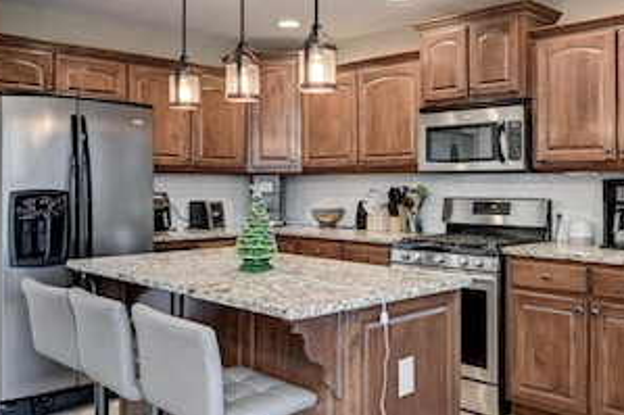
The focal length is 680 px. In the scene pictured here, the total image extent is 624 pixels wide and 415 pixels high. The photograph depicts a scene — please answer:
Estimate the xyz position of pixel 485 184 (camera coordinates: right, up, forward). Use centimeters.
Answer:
(121, 17, 471)

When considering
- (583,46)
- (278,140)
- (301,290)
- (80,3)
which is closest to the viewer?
(301,290)

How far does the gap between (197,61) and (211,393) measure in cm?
414

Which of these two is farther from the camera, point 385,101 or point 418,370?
point 385,101

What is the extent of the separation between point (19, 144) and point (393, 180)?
9.07ft

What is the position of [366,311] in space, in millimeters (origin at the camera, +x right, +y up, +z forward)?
(186, -345, 2325)

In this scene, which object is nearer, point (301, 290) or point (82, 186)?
point (301, 290)

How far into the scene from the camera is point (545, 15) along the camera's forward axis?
4.14 metres

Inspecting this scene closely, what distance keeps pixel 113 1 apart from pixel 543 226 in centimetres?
322

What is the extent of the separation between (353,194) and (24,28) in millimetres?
2814

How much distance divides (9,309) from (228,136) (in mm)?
2296

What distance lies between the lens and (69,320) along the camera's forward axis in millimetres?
2787

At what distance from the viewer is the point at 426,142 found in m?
4.68

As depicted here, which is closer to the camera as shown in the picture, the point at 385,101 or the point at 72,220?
the point at 72,220

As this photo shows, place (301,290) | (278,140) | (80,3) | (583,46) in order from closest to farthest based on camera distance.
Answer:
(301,290), (583,46), (80,3), (278,140)

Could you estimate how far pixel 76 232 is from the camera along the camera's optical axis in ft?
13.3

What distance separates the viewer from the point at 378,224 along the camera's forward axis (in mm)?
5346

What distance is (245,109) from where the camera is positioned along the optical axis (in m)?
5.73

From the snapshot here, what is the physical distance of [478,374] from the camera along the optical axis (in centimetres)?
397

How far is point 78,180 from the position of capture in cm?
406

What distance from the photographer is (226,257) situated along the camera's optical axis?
3312 mm

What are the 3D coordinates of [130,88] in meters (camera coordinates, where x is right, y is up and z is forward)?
(-1.33, 0.89, 4.98)

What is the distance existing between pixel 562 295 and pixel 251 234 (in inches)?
71.9
